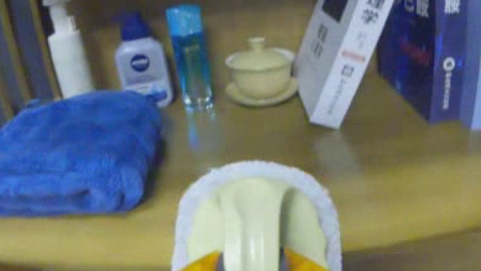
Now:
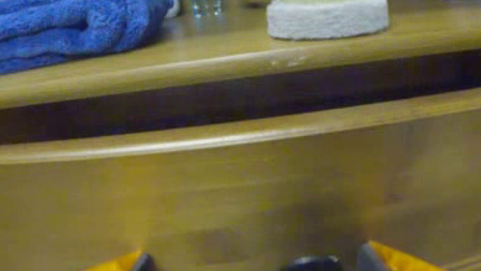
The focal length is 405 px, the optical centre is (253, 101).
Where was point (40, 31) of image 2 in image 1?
[50, 198]
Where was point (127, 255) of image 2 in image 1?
out of view
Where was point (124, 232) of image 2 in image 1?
out of view
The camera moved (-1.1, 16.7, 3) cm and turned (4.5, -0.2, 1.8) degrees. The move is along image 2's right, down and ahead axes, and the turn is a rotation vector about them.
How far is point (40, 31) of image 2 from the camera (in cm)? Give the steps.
In image 1: (50, 198)
Lens distortion: too large to triangulate
Depth ≈ 24.8 cm
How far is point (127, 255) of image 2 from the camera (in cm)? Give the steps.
In image 1: out of view, so can't triangulate
Depth ≈ 13.7 cm
